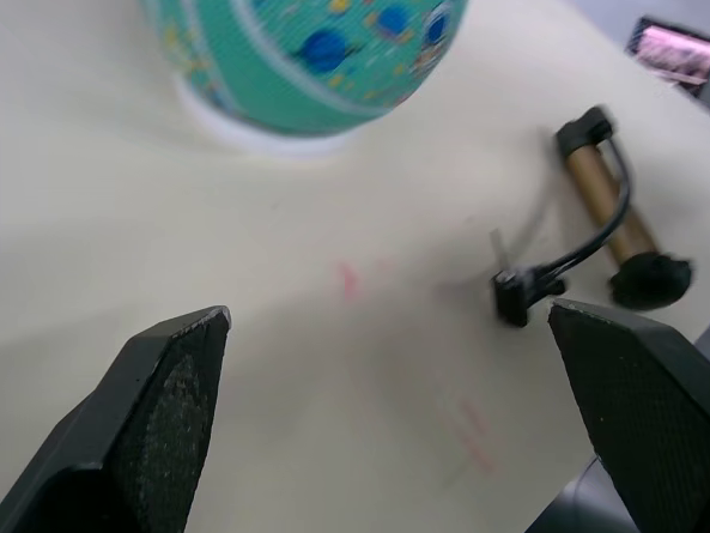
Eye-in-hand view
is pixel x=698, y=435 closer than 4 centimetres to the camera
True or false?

False

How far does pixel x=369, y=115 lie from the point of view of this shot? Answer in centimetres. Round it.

Approximately 25 centimetres.

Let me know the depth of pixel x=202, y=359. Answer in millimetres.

Somewhere near 84 millimetres.

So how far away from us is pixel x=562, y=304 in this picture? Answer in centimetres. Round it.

The camera is 10 centimetres from pixel x=562, y=304.

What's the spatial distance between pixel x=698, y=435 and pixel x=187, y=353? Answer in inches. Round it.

Around 3 inches, point to point.

